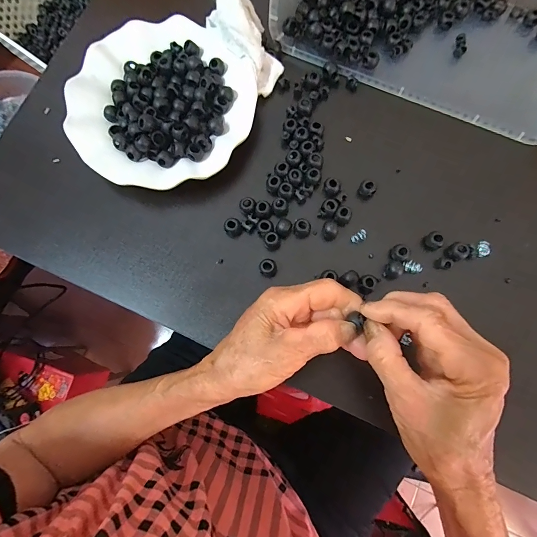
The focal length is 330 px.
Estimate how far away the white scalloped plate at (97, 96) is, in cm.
32.2
